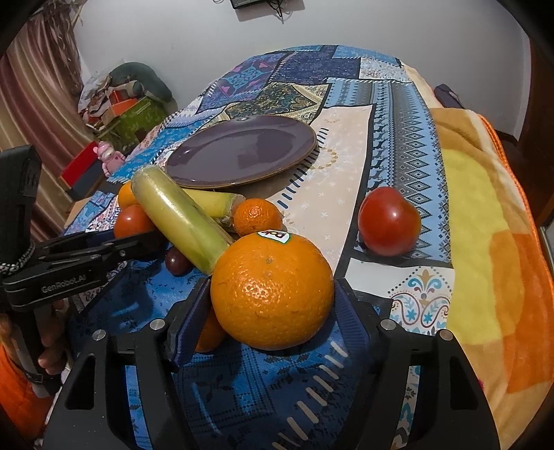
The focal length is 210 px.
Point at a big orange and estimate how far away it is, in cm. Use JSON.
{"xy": [272, 281], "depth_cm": 9.0}
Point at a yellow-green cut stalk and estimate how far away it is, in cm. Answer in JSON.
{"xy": [183, 222], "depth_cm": 14.4}
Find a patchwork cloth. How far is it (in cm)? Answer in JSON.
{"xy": [370, 119], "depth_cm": 23.6}
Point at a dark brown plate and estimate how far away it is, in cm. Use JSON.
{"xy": [243, 150], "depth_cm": 26.5}
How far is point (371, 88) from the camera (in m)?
0.319
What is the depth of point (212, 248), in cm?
14.2
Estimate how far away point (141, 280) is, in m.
0.154
